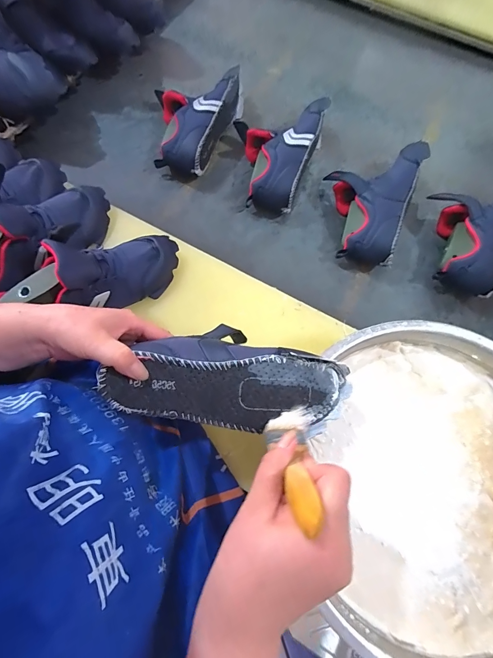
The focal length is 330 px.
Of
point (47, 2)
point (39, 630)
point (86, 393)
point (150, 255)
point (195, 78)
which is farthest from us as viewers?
point (195, 78)

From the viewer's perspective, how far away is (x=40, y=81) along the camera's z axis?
0.51m

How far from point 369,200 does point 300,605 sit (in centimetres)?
53.2

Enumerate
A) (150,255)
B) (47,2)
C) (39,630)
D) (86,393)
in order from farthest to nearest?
(47,2), (150,255), (86,393), (39,630)

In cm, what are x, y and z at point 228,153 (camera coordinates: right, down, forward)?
(-3.9, -34.7, 63.3)

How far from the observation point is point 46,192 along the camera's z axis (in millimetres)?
494

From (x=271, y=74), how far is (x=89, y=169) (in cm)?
43.7

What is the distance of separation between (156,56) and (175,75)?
7.5 centimetres

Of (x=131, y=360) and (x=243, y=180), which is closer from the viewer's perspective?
(x=131, y=360)

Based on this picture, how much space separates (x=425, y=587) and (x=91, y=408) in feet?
1.27

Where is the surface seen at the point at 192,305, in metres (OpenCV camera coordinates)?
(-0.084, -0.035, 0.485)

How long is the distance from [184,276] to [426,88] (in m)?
0.68

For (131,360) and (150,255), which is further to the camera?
(150,255)

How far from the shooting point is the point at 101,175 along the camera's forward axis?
59.3 cm

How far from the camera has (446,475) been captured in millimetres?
391

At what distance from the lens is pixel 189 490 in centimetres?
38.6

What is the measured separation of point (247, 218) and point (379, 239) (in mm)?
227

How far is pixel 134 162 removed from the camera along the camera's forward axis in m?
0.61

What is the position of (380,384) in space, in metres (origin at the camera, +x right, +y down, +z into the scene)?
(0.163, 0.068, 0.417)

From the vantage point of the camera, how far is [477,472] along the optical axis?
39.4 cm

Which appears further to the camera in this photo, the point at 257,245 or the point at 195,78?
the point at 195,78

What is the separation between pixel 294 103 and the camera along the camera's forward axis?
0.68 metres

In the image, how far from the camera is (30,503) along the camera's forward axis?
20.3 cm
